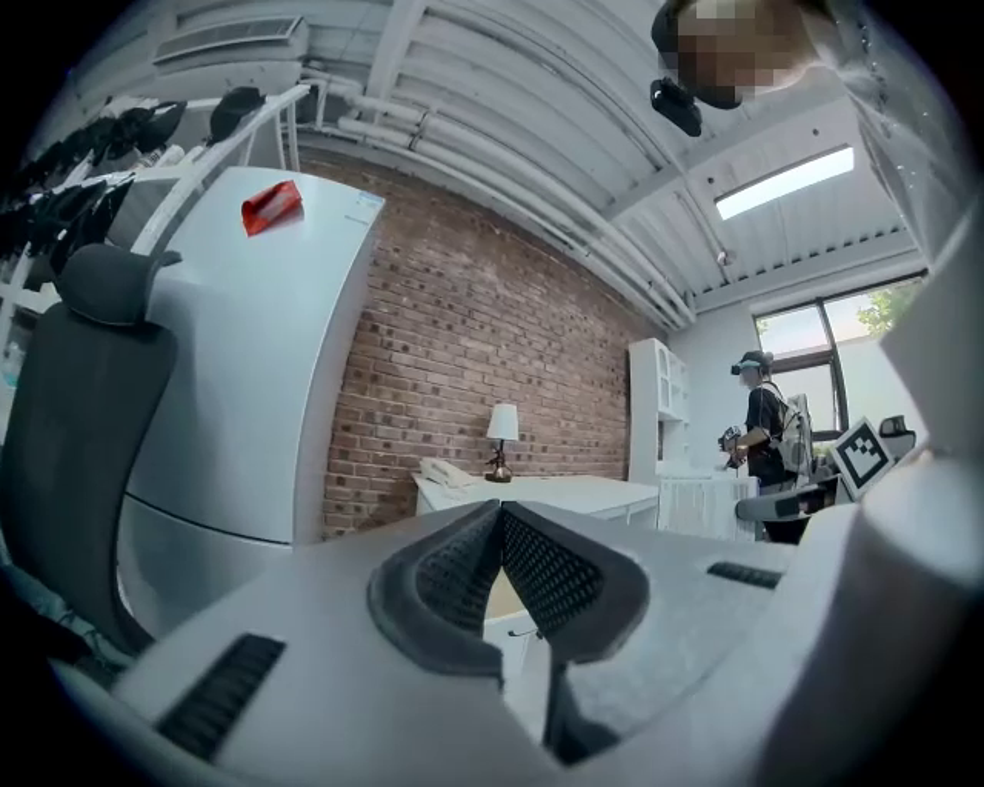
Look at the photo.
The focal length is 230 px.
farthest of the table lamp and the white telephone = the table lamp
